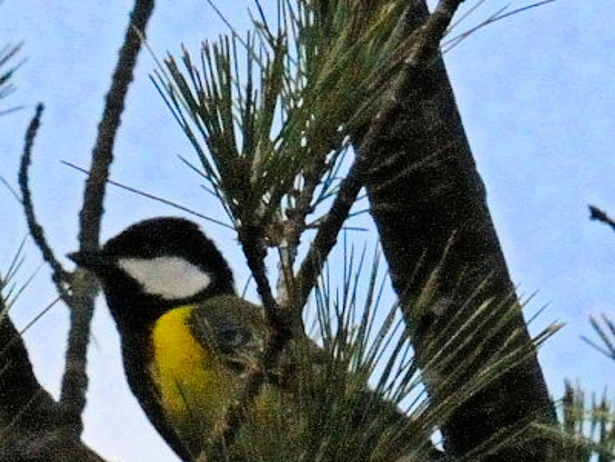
Operator: Please tell me the depth of the thin twig at pixel x=33, y=216 as seen from the camera. A rough figure will do. Don't use digits.
Robot: Forty-nine centimetres
Operator: Please tell me the depth of the spot at pixel x=408, y=159 as seen from the camera. A rough figure will do. Don't use digits.
Robot: Forty-four centimetres
Operator: Please tell me the depth of the spot at pixel x=228, y=91 as seen from the camera. A rough figure will do. Don't use digits.
Robot: Thirty-three centimetres
